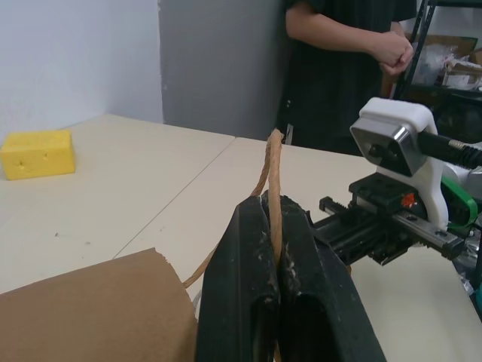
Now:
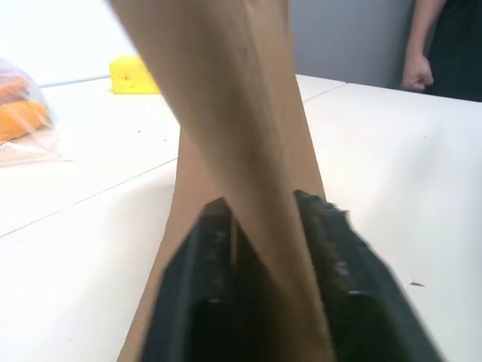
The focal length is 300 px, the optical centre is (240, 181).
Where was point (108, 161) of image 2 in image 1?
[34, 281]
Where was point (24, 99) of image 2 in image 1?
out of view
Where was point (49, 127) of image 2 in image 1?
out of view
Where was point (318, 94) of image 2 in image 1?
[218, 155]
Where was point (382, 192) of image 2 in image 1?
hidden
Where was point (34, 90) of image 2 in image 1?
out of view
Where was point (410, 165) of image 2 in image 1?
hidden
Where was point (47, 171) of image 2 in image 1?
out of view
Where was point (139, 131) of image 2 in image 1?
[55, 232]
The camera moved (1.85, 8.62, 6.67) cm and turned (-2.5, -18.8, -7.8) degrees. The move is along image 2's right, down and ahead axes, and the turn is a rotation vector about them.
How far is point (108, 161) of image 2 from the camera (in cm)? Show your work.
In image 1: (34, 281)
Lens distortion: small
With the camera's turn undone = (34, 281) rotated by (2.5, 18.8, 7.8) degrees = (148, 235)
Parallax in y = 235 - 161 = 74 px
Pixels from centre = 235 - 181 = 54 px
Depth = (focal length * move down - pixels from centre * move ahead) / parallax = (300 * 8.62 - 54 * 6.67) / 74 = (2586 - 360.18) / 74 = 2225.82 / 74 = 30.1 cm
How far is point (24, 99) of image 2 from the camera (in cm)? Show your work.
In image 1: out of view, so can't triangulate
Depth: about 31.4 cm
